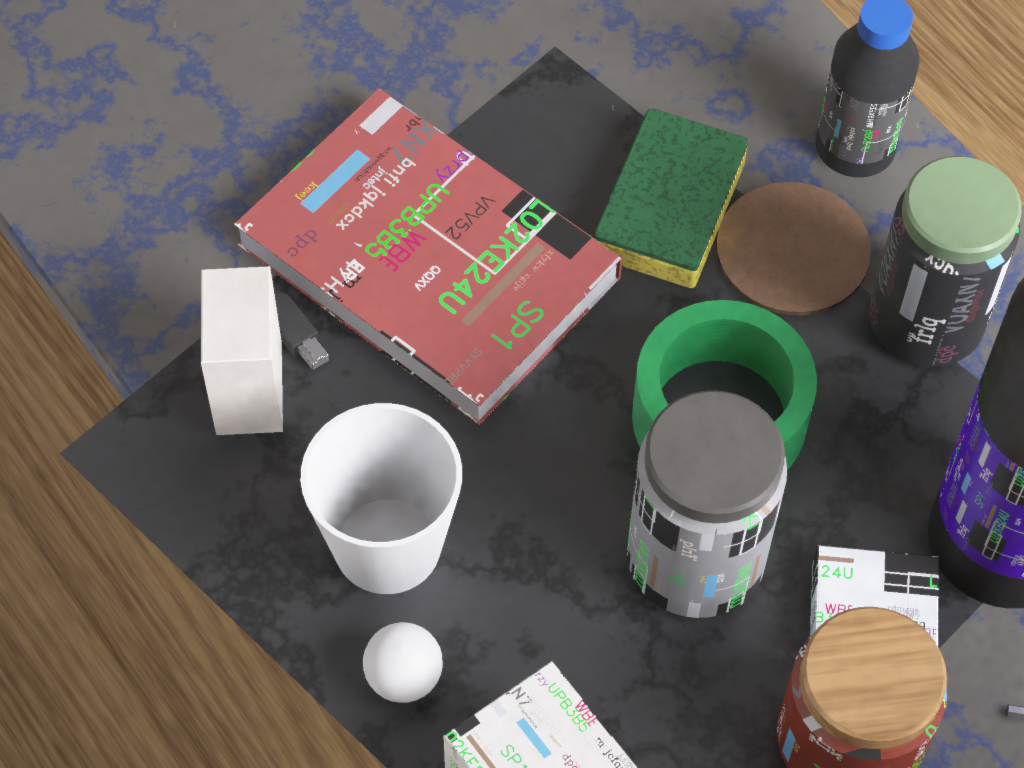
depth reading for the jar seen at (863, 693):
118 cm.
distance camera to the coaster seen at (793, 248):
141 cm.
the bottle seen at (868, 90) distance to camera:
137 cm.
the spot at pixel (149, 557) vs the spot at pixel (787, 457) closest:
The spot at pixel (787, 457).
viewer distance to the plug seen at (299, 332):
137 cm.
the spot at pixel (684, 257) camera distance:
139 cm.
